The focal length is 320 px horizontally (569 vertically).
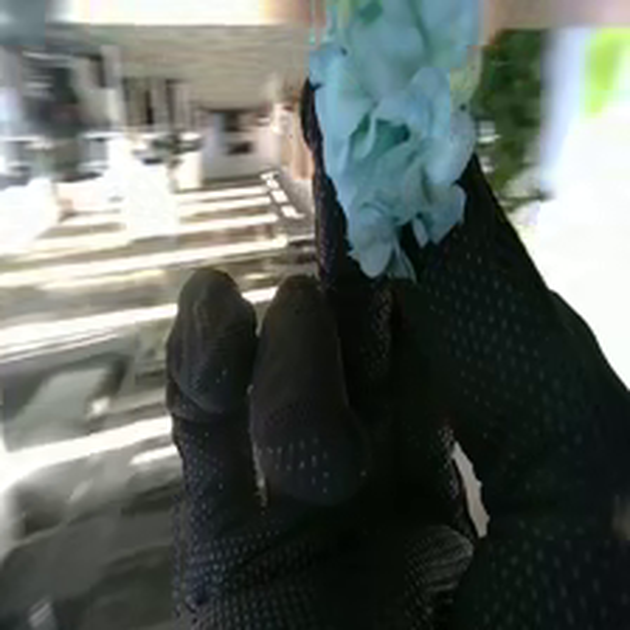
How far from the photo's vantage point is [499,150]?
206.7cm

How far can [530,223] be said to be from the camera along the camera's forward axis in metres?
2.088

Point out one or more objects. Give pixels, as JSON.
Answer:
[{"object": "flower", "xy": [395, 133]}]
